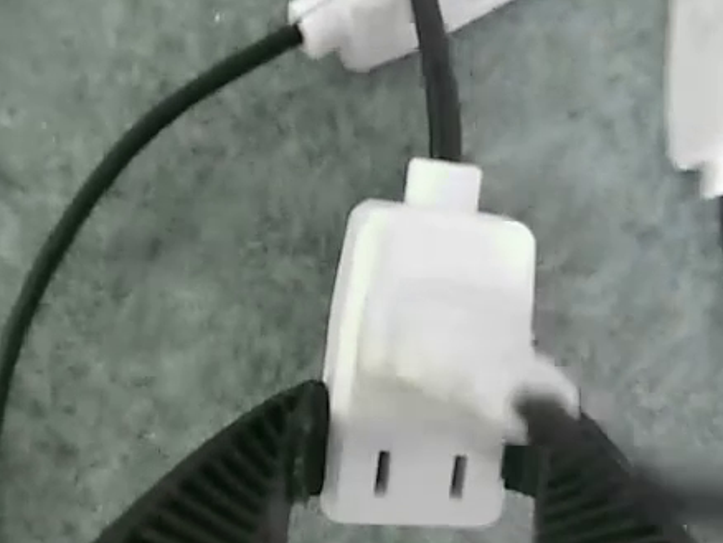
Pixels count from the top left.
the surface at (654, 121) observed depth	0.156 metres
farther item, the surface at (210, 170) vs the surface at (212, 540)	the surface at (210, 170)
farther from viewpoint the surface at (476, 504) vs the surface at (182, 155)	the surface at (182, 155)
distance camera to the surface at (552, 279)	0.153 metres
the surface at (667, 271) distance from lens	0.157 metres
